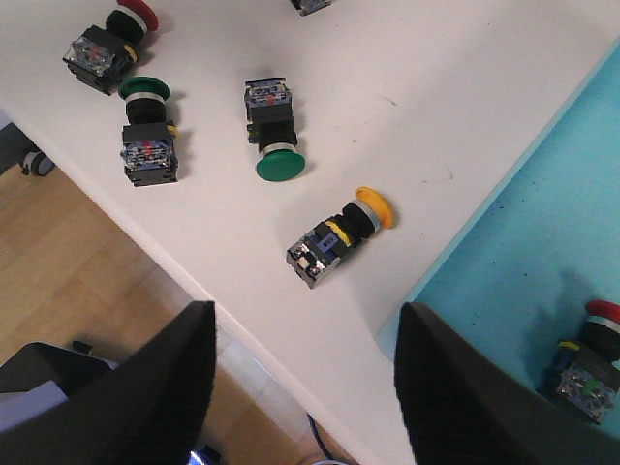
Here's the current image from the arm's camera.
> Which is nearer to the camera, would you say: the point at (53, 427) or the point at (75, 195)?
The point at (53, 427).
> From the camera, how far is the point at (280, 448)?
Around 100.6 centimetres.
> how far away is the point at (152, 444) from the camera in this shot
Around 7.1 centimetres.
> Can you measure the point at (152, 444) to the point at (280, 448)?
Around 103.4 centimetres.
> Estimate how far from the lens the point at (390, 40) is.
Around 44.1 centimetres.
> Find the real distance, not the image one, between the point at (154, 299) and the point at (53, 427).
Around 107.0 centimetres.
